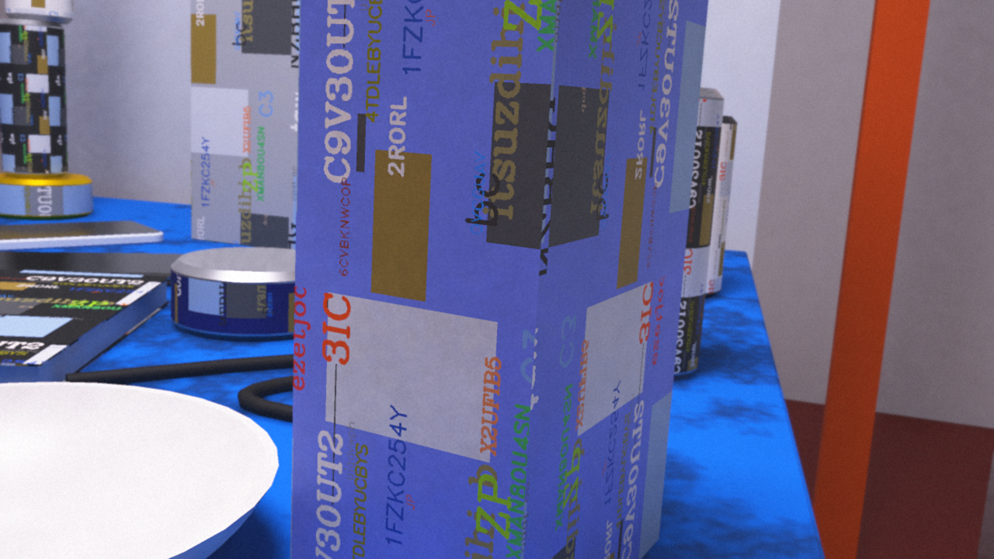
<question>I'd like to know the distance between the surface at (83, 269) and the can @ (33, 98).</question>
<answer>approximately 12.3 inches</answer>
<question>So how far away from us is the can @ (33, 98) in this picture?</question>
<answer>approximately 32.1 inches</answer>
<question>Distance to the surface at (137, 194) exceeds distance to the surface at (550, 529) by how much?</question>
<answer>approximately 34.9 inches</answer>
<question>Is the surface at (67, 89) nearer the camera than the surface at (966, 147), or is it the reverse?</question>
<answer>the surface at (67, 89)</answer>
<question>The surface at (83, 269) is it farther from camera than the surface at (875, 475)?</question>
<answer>no</answer>
